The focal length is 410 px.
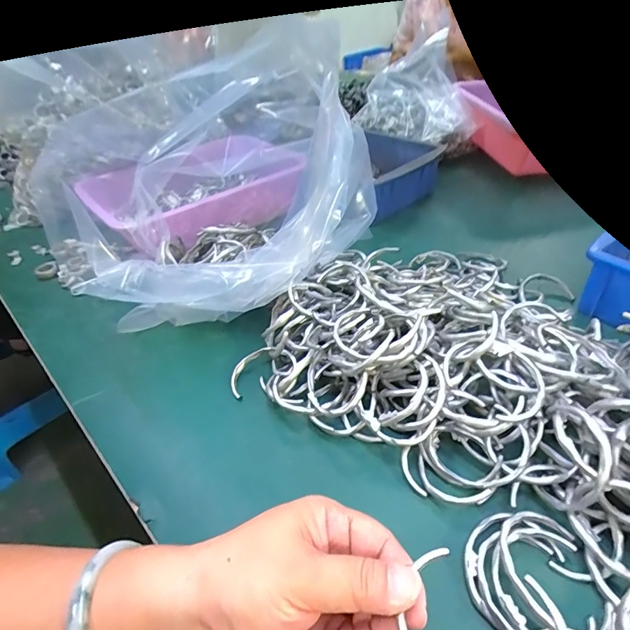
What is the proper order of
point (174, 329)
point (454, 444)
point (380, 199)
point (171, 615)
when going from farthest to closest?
point (380, 199) > point (174, 329) > point (454, 444) > point (171, 615)

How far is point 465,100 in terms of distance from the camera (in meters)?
0.67

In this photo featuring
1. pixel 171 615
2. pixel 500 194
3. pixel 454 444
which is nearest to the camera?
pixel 171 615

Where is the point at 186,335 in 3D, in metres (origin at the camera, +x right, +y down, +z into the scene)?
(-0.139, 0.022, 0.443)

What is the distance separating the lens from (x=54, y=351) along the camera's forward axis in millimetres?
440

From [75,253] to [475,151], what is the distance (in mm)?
713

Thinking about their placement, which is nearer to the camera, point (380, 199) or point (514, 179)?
point (380, 199)

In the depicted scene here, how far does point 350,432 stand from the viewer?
327 mm

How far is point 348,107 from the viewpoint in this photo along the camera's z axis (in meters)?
1.05

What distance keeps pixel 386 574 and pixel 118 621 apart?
0.412 feet

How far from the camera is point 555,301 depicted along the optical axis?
1.441 feet

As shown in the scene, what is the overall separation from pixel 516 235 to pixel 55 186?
2.118ft

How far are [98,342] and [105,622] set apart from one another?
311 mm

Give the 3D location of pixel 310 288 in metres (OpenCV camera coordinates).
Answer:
(-0.005, -0.026, 0.409)

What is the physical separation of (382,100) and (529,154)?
1.007ft

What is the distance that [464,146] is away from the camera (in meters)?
0.76

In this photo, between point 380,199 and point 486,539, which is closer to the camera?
point 486,539

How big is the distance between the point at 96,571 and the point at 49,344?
0.32 meters

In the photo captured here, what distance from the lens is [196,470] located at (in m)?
0.33

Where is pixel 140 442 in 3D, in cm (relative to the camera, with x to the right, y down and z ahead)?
(-14.7, 10.8, 34.5)

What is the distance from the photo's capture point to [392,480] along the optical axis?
0.30m

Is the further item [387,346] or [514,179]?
[514,179]

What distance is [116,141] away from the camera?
568mm
